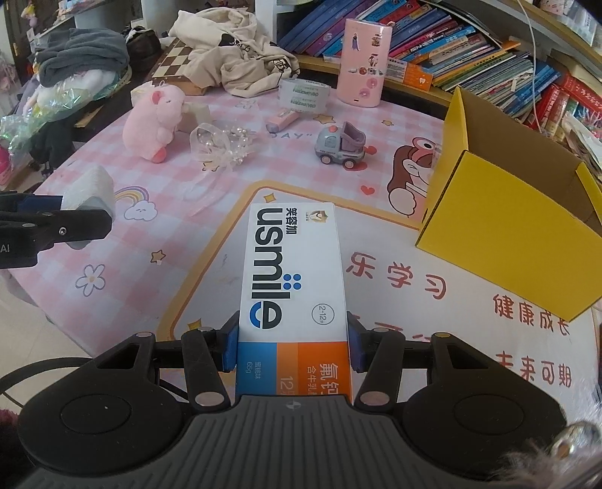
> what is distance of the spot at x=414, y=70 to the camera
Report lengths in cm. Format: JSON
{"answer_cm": 44.2}
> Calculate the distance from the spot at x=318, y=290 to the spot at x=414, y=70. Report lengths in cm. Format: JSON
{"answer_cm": 54.8}
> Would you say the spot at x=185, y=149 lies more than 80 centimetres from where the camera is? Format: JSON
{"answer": false}
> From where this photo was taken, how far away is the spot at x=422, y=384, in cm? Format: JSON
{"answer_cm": 18.0}
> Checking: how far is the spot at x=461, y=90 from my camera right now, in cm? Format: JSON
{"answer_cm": 28.5}
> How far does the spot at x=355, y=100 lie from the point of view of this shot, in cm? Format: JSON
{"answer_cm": 45.0}
